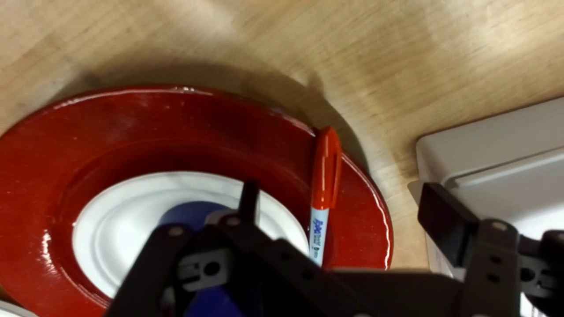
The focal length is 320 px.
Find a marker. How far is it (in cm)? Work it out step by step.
Pixel: (322, 194)
Endpoints: (311, 194), (336, 197)
Size in pixels = √((336 - 311)² + (197 - 194)²) = 25 px
Actual size ≈ 1.4 cm
Distance = focal length × actual size / size in pixels = 320 × 1.4 / 25 = 17.9 cm
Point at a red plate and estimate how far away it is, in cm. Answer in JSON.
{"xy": [132, 118], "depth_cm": 15.2}
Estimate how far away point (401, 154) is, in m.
0.193
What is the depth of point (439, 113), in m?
0.178
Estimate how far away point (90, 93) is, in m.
0.142
